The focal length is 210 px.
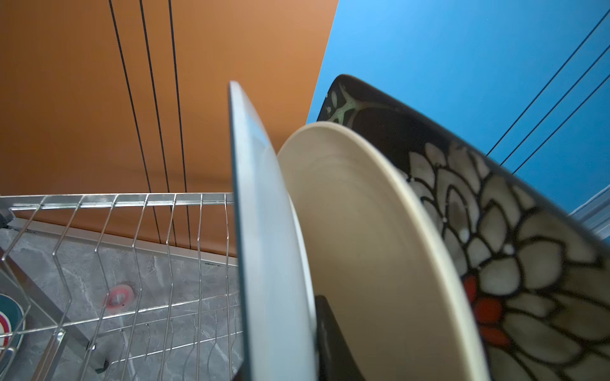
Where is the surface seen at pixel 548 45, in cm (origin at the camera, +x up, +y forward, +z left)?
(17.0, 28.0, -32.8)

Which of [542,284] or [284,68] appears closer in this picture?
[542,284]

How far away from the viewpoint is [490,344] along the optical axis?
7.7cm

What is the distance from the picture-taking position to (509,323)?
0.072m

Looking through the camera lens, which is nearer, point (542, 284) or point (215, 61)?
point (542, 284)

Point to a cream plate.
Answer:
[380, 246]

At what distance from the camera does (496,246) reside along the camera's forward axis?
7.5 centimetres

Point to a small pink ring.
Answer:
(118, 297)

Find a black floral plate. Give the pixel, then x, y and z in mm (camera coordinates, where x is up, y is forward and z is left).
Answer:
(494,230), at (-15, 74, -69)

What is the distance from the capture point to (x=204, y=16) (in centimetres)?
27.3

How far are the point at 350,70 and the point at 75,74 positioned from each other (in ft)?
1.322

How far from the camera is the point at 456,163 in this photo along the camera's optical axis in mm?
82

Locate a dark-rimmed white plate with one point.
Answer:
[264, 230]

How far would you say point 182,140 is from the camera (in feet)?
1.225

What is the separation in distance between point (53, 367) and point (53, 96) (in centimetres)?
35.2

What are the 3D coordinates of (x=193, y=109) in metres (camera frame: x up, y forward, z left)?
(0.112, 0.342, 0.166)

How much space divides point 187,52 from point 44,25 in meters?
0.184

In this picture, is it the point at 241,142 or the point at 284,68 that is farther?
the point at 284,68

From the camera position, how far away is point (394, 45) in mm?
285

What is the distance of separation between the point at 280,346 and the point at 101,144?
49.0 centimetres

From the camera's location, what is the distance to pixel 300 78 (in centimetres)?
31.2
